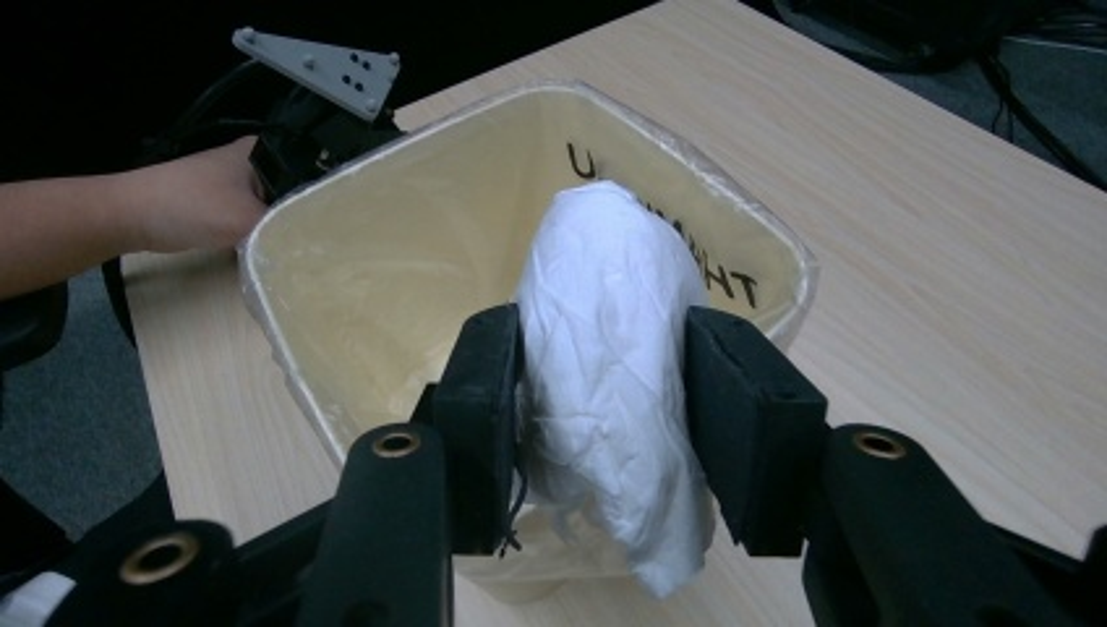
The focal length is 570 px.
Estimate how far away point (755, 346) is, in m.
0.09
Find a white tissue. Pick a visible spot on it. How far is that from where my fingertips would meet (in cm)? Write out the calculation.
Where the fingertips would meet: pixel (597, 346), depth ~ 11.2 cm
White tissue: pixel (609, 293), depth ~ 9.4 cm
Forward = object depth - fingertip depth = 9.4 - 11.2 = -1.8 cm
Right of the fingertips ~ 0.1 cm
Down from the fingertips ~ -1.0 cm
Straight-line distance = sqrt(forward**2 + right**2 + down**2) = sqrt((-1.8)**2 + 0.1**2 + (-1.0)**2) = 2.1 cm
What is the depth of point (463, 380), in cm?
7.6
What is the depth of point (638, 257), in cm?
9.7
